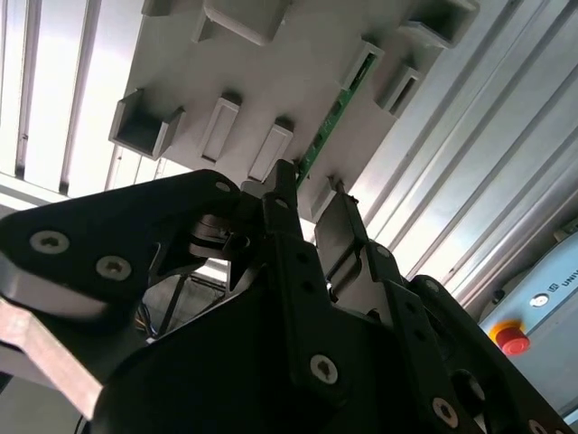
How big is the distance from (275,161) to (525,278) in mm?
269

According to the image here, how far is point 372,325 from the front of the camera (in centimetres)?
9.1

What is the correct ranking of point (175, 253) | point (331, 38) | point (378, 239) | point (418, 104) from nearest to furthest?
point (175, 253) → point (331, 38) → point (418, 104) → point (378, 239)

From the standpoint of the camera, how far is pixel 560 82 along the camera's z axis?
28.3cm

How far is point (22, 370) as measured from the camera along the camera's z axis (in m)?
0.077

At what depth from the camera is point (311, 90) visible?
0.283 meters

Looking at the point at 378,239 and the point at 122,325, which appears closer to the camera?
the point at 122,325

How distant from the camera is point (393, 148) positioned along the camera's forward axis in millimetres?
313

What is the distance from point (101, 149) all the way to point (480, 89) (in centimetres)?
32.6

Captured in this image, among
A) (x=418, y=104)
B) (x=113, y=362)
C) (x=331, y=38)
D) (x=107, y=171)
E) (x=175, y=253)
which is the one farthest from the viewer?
(x=107, y=171)

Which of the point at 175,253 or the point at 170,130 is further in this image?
the point at 170,130

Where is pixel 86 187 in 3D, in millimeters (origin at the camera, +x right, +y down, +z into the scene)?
(-191, -25, 337)

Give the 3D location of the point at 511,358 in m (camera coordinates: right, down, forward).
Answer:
(0.255, 0.164, 0.403)

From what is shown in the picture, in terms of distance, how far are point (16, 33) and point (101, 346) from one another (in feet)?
1.017

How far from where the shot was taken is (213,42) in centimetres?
26.5

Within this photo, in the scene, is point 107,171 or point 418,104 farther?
point 107,171

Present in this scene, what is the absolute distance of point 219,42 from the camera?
266 millimetres

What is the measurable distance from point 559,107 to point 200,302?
139.1 cm

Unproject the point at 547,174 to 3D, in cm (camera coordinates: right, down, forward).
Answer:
(23.8, -3.7, 32.3)

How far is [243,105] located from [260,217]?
195mm

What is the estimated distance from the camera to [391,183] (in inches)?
13.02

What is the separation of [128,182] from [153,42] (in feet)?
0.426

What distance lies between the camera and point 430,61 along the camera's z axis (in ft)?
0.890
